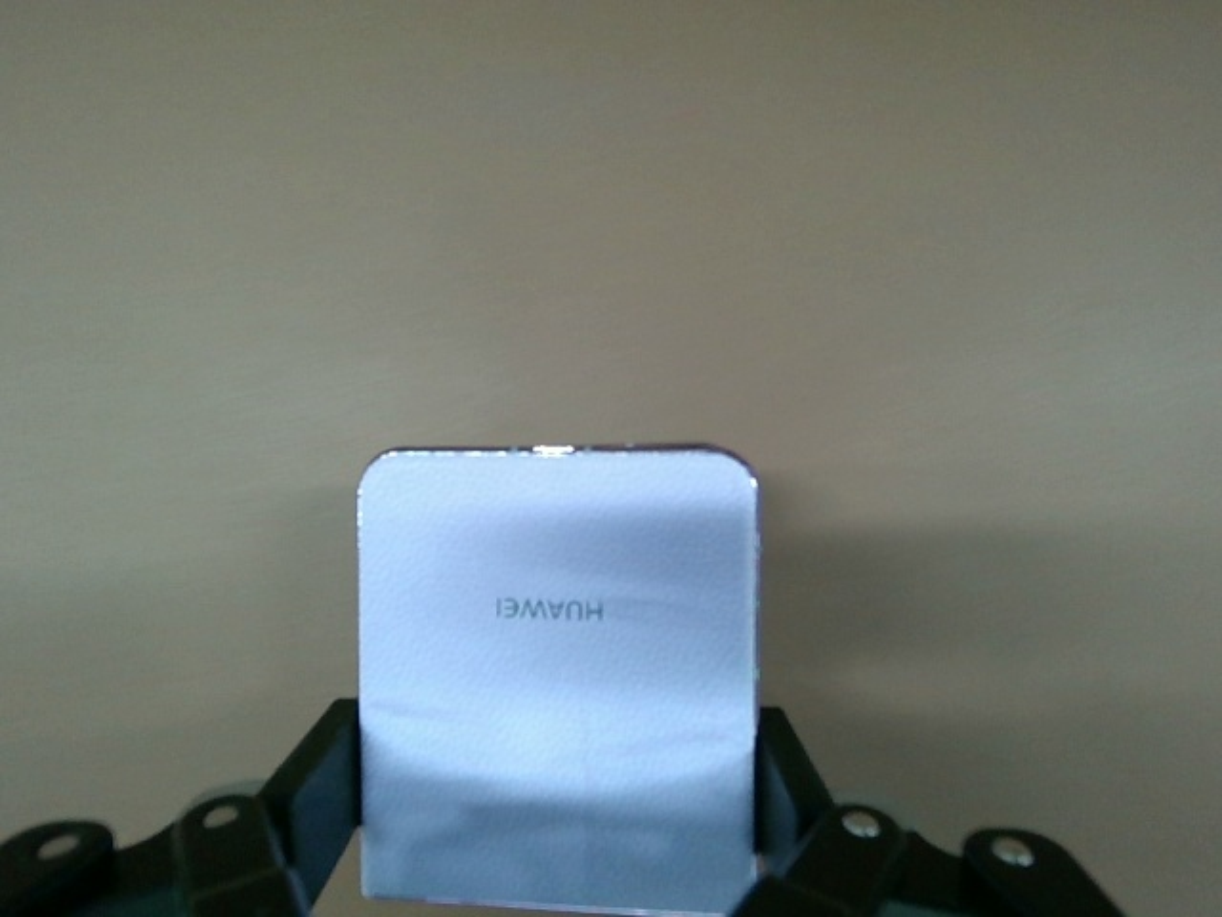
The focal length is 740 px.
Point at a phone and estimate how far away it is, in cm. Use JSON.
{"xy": [562, 593], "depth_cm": 13.5}
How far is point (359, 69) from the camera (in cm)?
20.7
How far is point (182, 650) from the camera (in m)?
0.198
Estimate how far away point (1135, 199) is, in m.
0.198
